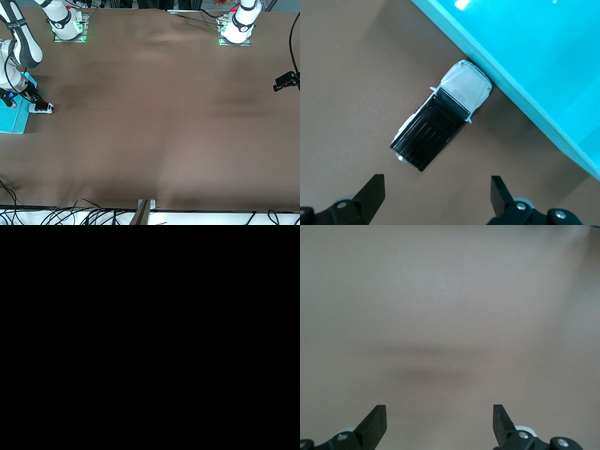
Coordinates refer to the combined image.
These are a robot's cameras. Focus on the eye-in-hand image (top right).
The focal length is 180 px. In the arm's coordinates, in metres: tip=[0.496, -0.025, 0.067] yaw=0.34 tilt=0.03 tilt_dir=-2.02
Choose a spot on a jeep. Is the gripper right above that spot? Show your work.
Jeep: pixel (438, 122)
Going straight down, the gripper lands at: (443, 151)
Offset right in the picture ≈ -0.002 m
Offset up in the picture ≈ 0.048 m
Picture right, in the arm's axes = (cos(yaw), sin(yaw)) = (cos(0.34), sin(0.34)) = (0.943, 0.333)
Picture up, in the arm's axes = (-sin(yaw), cos(yaw)) = (-0.333, 0.943)
Move = offset right × picture right + offset up × picture up = -0.002 × (0.943, 0.333) + 0.048 × (-0.333, 0.943) = (-0.018, 0.045) m
Target = tip + move = (0.496, -0.025) + (-0.018, 0.045) = (0.478, 0.020) m
Distance to move = √((-0.018)² + 0.045²) = 0.048 m
Lined up (within 0.02 m)? 0.048 ≥ 0.02, so no
